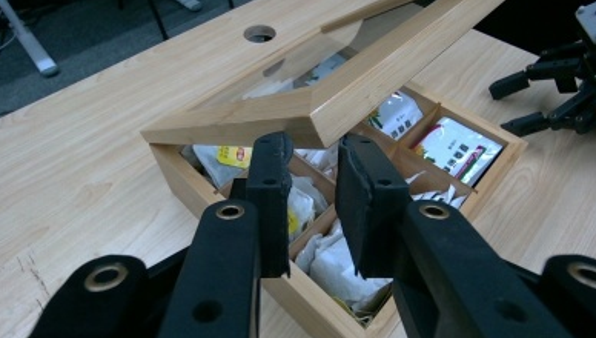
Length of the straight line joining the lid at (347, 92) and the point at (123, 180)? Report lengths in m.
about 0.291 m
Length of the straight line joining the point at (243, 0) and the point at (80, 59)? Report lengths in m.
about 0.918 m
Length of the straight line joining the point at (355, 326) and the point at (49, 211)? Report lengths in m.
about 0.303 m
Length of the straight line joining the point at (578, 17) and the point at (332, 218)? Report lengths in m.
about 0.322 m
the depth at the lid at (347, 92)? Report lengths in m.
about 0.132 m
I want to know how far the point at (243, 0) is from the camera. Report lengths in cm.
about 189.9 cm
